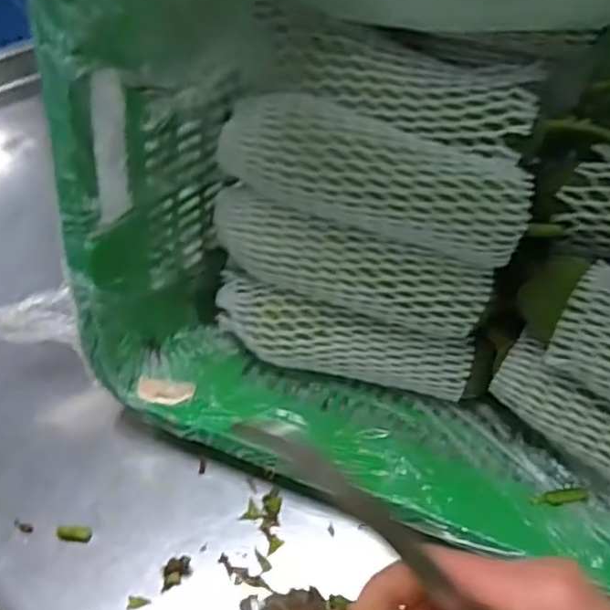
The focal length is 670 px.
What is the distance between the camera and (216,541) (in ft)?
1.727

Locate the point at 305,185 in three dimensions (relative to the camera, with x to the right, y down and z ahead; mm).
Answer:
(0, -82, 508)

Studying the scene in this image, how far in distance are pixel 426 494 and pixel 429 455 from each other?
0.149 ft

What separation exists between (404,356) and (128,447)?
0.263m

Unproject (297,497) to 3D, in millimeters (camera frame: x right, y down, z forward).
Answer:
(-7, 166, 555)

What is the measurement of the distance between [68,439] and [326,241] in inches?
11.67

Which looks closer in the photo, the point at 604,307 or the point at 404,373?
the point at 604,307

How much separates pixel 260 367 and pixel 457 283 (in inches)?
7.62

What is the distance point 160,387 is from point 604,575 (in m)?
0.388

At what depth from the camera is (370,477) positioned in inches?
20.58

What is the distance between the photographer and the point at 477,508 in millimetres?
509

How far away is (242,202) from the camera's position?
0.561 m

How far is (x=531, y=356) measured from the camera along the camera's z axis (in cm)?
53.5

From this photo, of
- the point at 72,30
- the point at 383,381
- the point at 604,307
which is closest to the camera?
the point at 72,30

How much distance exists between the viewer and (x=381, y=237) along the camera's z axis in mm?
541

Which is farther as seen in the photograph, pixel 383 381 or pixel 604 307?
pixel 383 381

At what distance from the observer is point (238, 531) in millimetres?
534

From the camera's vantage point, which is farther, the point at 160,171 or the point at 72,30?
the point at 160,171

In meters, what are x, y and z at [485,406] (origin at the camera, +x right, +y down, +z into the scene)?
(0.163, 0.095, 0.603)

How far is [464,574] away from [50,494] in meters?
0.447

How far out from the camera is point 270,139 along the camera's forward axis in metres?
0.502

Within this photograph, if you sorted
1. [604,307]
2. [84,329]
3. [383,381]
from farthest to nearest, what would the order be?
[383,381] > [84,329] > [604,307]

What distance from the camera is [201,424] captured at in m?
0.556
